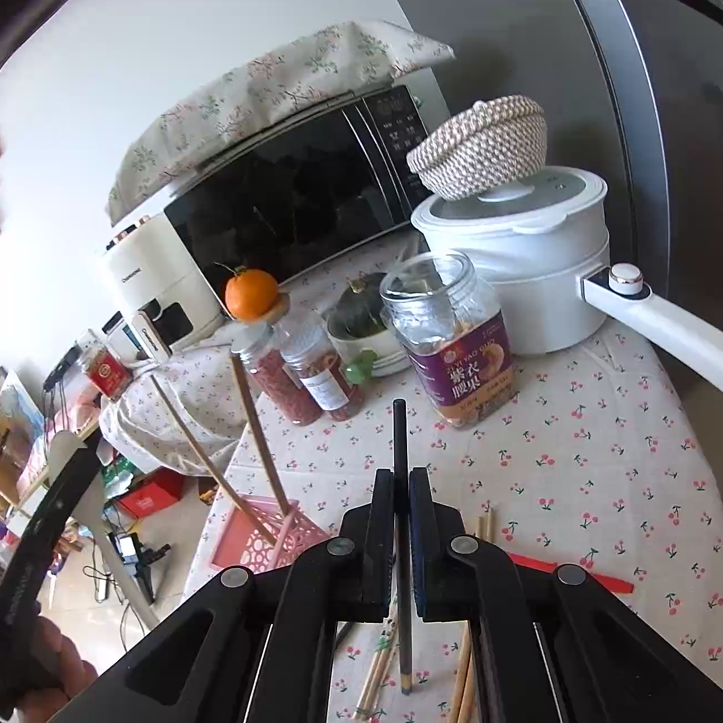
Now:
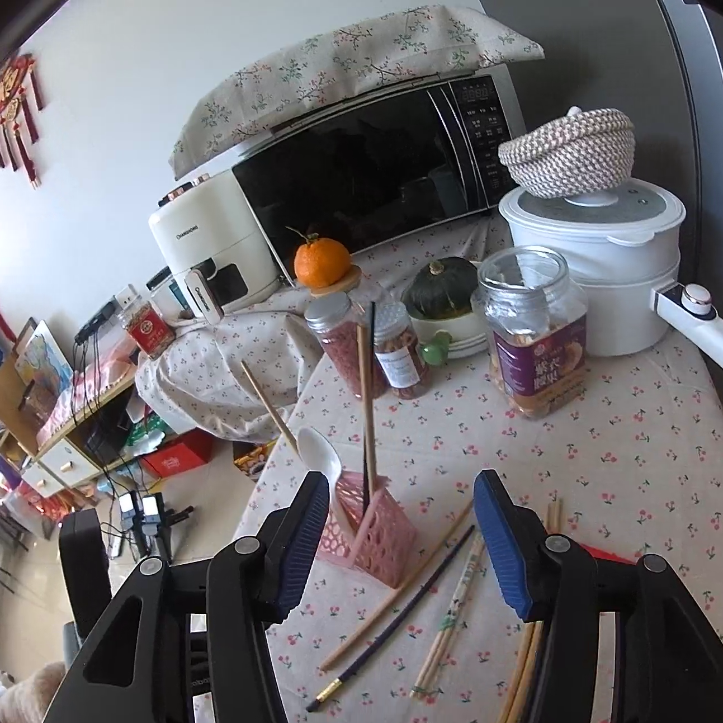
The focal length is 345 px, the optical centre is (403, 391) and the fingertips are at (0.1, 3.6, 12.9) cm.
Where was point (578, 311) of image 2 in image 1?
[493, 310]
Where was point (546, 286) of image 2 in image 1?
[447, 289]
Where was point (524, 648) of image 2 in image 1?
[463, 668]
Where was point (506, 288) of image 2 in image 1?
[406, 297]
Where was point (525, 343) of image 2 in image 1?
[432, 351]
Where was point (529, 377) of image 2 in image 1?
[446, 386]
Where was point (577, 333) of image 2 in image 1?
[493, 334]
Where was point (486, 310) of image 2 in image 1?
[394, 323]
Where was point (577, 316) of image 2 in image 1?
[490, 316]
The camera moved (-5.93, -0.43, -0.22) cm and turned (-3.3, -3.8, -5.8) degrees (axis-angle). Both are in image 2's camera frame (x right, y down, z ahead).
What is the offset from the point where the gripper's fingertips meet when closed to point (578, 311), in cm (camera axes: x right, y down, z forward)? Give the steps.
Match in image 1: (493, 310)
Lens distortion: too large to triangulate
Depth by eye ~ 28.5 cm
Right of the camera ~ 16.3 cm
Down from the camera ~ -7.4 cm
From the fingertips = (right, down, depth) - fingertips = (16.3, -7.4, 28.5) - (0.1, 3.6, 12.9) = (16.2, -11.0, 15.6) cm
Between the fingers? no
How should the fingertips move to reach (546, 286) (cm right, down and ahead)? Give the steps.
Match in image 1: (447, 289)
Lens distortion: too large to triangulate
Depth by eye ~ 26.1 cm
Right of the camera ~ 11.9 cm
Down from the camera ~ -8.7 cm
From the fingertips = (right, down, depth) - fingertips = (11.9, -8.7, 26.1) - (0.1, 3.6, 12.9) = (11.8, -12.3, 13.2) cm
Between the fingers? no
